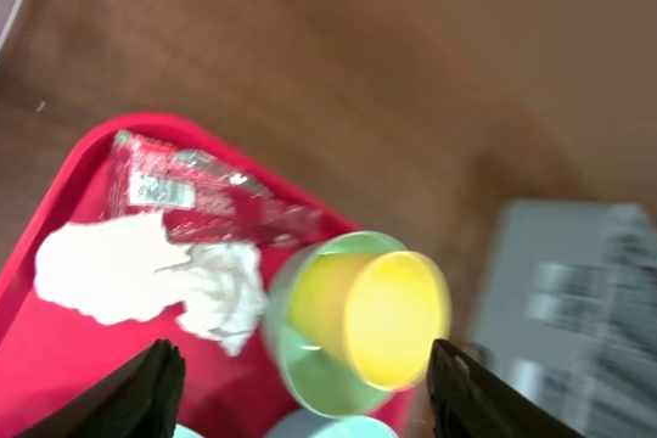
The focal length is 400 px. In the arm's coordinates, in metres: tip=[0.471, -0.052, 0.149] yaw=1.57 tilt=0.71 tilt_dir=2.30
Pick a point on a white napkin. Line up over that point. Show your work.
White napkin: pixel (114, 274)
Spot straight below the gripper: (169, 284)
Error right in the picture ≈ -0.025 m
Error up in the picture ≈ 0.006 m
Picture right, in the arm's axes = (cos(yaw), sin(yaw)) = (cos(1.57), sin(1.57)) = (0.001, 1.000)
Picture up, in the arm's axes = (-sin(yaw), cos(yaw)) = (-1.000, 0.001)
Move = error right · picture right + error up · picture up = -0.025 · (0.001, 1.000) + 0.006 · (-1.000, 0.001) = (-0.006, -0.025) m
Goal = tip + move = (0.471, -0.052) + (-0.006, -0.025) = (0.465, -0.077) m
Distance to move = √((-0.006)² + (-0.025)²) = 0.026 m
Lined up to begin with (within 0.02 m)? 0.026 ≥ 0.02, so no
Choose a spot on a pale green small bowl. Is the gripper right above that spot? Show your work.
Pale green small bowl: pixel (331, 391)
Spot straight below the gripper: (169, 284)
Error right in the picture ≈ 0.099 m
Error up in the picture ≈ -0.076 m
Picture right, in the arm's axes = (cos(yaw), sin(yaw)) = (cos(1.57), sin(1.57)) = (0.001, 1.000)
Picture up, in the arm's axes = (-sin(yaw), cos(yaw)) = (-1.000, 0.001)
Move = error right · picture right + error up · picture up = 0.099 · (0.001, 1.000) + (-0.076) · (-1.000, 0.001) = (0.076, 0.099) m
Goal = tip + move = (0.471, -0.052) + (0.076, 0.099) = (0.547, 0.047) m
Distance to move = √(0.076² + 0.099²) = 0.125 m
Lined up (within 0.02 m)? 0.125 ≥ 0.02, so no
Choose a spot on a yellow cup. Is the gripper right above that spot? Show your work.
Yellow cup: pixel (371, 304)
Spot straight below the gripper: (169, 284)
Error right in the picture ≈ 0.101 m
Error up in the picture ≈ -0.014 m
Picture right, in the arm's axes = (cos(yaw), sin(yaw)) = (cos(1.57), sin(1.57)) = (0.001, 1.000)
Picture up, in the arm's axes = (-sin(yaw), cos(yaw)) = (-1.000, 0.001)
Move = error right · picture right + error up · picture up = 0.101 · (0.001, 1.000) + (-0.014) · (-1.000, 0.001) = (0.014, 0.101) m
Goal = tip + move = (0.471, -0.052) + (0.014, 0.101) = (0.485, 0.049) m
Distance to move = √(0.014² + 0.101²) = 0.102 m
Lined up (within 0.02 m)? 0.102 ≥ 0.02, so no
